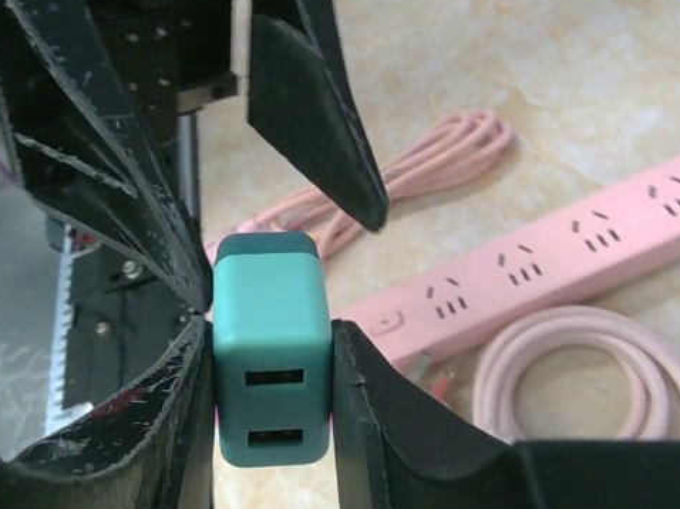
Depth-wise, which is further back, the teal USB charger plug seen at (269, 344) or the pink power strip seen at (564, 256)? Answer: the pink power strip
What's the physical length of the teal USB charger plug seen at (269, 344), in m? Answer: 0.054 meters
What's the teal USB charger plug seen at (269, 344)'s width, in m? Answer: 0.024 meters
